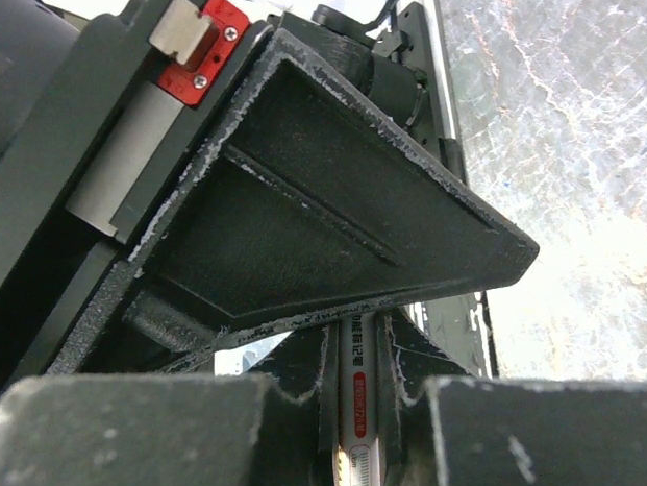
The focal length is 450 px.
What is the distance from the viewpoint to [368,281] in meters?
0.107

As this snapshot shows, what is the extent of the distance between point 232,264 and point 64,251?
32 millimetres

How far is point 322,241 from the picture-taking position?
102mm

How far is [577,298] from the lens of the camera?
10.45 inches

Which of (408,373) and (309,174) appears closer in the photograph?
(408,373)

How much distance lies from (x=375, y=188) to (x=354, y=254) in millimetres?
16

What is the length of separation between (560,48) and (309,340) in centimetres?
30.1

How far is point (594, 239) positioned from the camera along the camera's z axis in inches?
10.24

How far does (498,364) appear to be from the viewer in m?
0.310

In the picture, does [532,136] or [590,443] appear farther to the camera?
[532,136]

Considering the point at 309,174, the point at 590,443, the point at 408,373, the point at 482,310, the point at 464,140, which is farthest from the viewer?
the point at 464,140

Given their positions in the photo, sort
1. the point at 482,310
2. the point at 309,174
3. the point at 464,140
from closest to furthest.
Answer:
the point at 309,174 < the point at 482,310 < the point at 464,140

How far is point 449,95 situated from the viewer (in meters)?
0.384

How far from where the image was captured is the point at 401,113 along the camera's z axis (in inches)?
15.23

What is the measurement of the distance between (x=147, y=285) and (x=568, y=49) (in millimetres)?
312

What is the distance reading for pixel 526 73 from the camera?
0.316 m

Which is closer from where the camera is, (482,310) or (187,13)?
(187,13)

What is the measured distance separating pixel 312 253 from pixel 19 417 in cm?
7.1

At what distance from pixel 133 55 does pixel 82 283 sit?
42 mm

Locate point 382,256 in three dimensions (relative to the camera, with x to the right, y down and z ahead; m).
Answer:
(0.014, 0.003, 0.105)

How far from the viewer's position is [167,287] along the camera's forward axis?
0.324 ft

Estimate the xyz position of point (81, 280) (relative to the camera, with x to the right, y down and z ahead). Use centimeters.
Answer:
(-4.4, 0.7, 8.7)

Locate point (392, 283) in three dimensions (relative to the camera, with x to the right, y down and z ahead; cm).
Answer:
(1.7, 1.0, 10.8)
